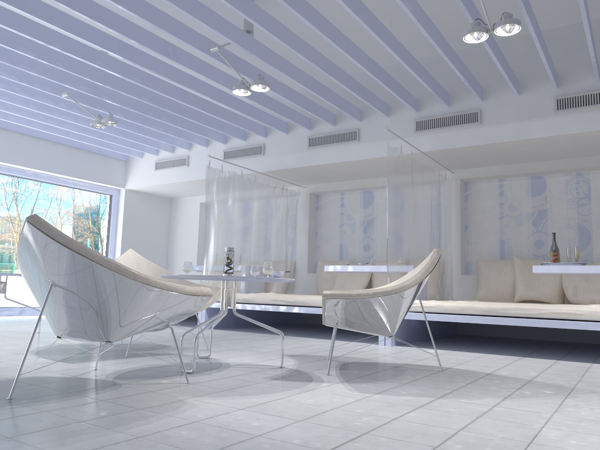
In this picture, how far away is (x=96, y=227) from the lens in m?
9.97

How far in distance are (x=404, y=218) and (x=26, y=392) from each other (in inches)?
145

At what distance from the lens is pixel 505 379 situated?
115 inches

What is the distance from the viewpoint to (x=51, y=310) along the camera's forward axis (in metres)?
2.39

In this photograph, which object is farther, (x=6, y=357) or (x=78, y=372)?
(x=6, y=357)

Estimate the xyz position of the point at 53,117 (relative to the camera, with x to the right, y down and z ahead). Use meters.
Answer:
(-3.15, -1.37, 6.64)

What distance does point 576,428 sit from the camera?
1893mm

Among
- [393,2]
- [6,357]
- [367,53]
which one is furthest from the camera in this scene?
[367,53]

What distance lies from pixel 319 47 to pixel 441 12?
4.44 feet

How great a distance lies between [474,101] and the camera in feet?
17.8

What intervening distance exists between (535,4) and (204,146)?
452 centimetres

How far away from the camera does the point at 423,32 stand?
13.1 feet

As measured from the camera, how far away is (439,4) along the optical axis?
186 inches

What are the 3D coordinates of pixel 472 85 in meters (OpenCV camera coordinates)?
(1.68, -1.36, 5.05)

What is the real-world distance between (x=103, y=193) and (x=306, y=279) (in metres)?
3.53

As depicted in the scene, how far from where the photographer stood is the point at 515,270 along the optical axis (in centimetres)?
577

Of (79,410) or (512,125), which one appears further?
(512,125)

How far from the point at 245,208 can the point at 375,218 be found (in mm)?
1871

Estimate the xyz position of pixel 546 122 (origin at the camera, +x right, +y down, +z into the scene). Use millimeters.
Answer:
(2381, -986, 5009)

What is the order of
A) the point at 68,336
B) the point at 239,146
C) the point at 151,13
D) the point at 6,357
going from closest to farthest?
1. the point at 68,336
2. the point at 6,357
3. the point at 151,13
4. the point at 239,146

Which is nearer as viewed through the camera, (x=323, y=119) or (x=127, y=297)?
(x=127, y=297)

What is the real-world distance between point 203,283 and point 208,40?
267 cm

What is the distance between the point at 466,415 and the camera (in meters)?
2.04
